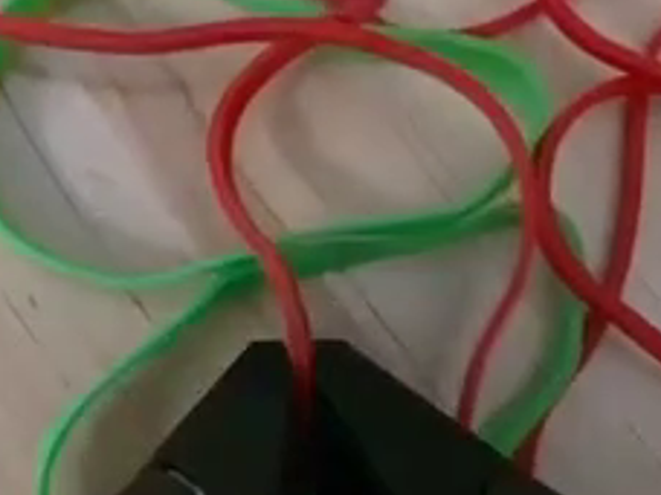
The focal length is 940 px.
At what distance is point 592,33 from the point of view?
11.8 cm

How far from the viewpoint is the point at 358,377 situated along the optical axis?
9.5 cm

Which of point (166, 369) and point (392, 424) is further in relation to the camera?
point (166, 369)

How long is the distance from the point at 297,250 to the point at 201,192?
0.01 m

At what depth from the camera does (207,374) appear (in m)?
0.11

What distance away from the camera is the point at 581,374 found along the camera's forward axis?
4.59 inches

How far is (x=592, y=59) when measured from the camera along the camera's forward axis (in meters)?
0.12

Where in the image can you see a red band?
[268,250]

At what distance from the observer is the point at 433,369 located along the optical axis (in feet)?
0.38

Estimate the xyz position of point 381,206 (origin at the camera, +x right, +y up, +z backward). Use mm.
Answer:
(6, 5, -117)

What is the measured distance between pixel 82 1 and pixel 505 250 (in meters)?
0.06

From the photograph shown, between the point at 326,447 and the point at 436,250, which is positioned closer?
the point at 326,447

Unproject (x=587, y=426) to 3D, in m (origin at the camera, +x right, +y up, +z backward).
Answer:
(0.030, -0.021, -0.116)

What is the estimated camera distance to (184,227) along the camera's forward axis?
0.12 metres

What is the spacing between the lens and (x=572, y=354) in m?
0.12

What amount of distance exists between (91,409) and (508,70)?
0.07 metres
